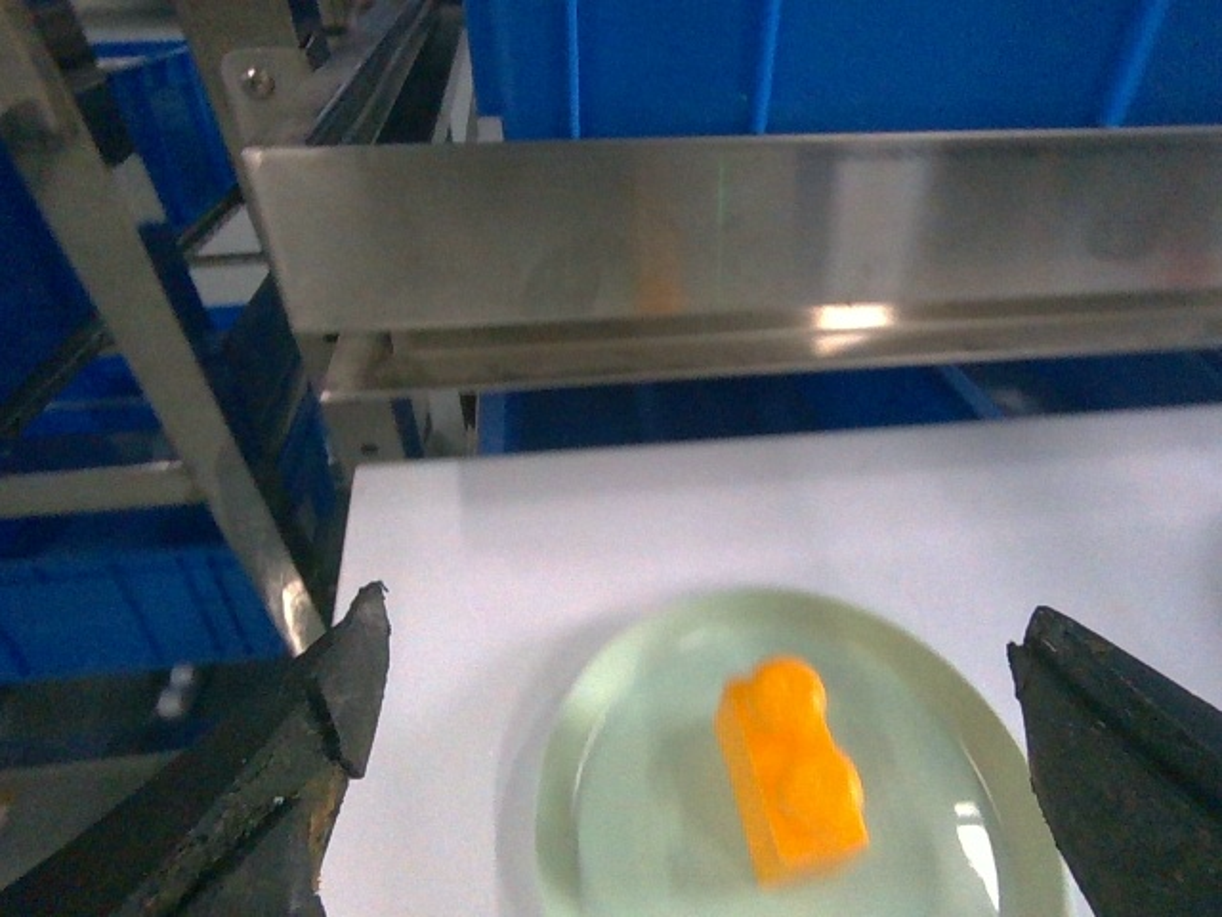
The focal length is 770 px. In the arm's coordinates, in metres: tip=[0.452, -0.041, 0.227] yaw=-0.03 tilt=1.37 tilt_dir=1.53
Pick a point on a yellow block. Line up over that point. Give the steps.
Yellow block: pixel (793, 770)
Going straight down, the gripper lands: below the picture
Gap right in the picture ≈ 0.043 m
Gap up in the picture ≈ 0.058 m
Picture right, in the arm's axes = (cos(yaw), sin(yaw)) = (cos(-0.03), sin(-0.03)) = (1.000, -0.030)
Picture up, in the arm's axes = (-sin(yaw), cos(yaw)) = (0.030, 1.000)
Move = gap right · picture right + gap up · picture up = 0.043 · (1.000, -0.030) + 0.058 · (0.030, 1.000) = (0.045, 0.057) m
Goal = tip + move = (0.452, -0.041) + (0.045, 0.057) = (0.497, 0.016) m
Length of the move = √(0.045² + 0.057²) = 0.073 m
Lined up before moving (within 0.02 m)? 0.073 ≥ 0.02, so no
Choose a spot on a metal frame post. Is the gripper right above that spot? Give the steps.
Metal frame post: pixel (155, 383)
Going straight down, the gripper lands: below the picture
Gap right in the picture ≈ -0.278 m
Gap up in the picture ≈ 0.306 m
Picture right, in the arm's axes = (cos(yaw), sin(yaw)) = (cos(-0.03), sin(-0.03)) = (1.000, -0.030)
Picture up, in the arm's axes = (-sin(yaw), cos(yaw)) = (0.030, 1.000)
Move = gap right · picture right + gap up · picture up = -0.278 · (1.000, -0.030) + 0.306 · (0.030, 1.000) = (-0.269, 0.314) m
Goal = tip + move = (0.452, -0.041) + (-0.269, 0.314) = (0.183, 0.273) m
Length of the move = √((-0.269)² + 0.314²) = 0.413 m
Lined up (within 0.02 m)? 0.413 ≥ 0.02, so no
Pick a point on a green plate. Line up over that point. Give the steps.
Green plate: pixel (631, 767)
Going straight down, the gripper lands: below the picture
Gap right in the picture ≈ -0.007 m
Gap up in the picture ≈ 0.082 m
Picture right, in the arm's axes = (cos(yaw), sin(yaw)) = (cos(-0.03), sin(-0.03)) = (1.000, -0.030)
Picture up, in the arm's axes = (-sin(yaw), cos(yaw)) = (0.030, 1.000)
Move = gap right · picture right + gap up · picture up = -0.007 · (1.000, -0.030) + 0.082 · (0.030, 1.000) = (-0.005, 0.082) m
Goal = tip + move = (0.452, -0.041) + (-0.005, 0.082) = (0.447, 0.041) m
Length of the move = √((-0.005)² + 0.082²) = 0.082 m
Lined up before moving (within 0.02 m)? 0.082 ≥ 0.02, so no
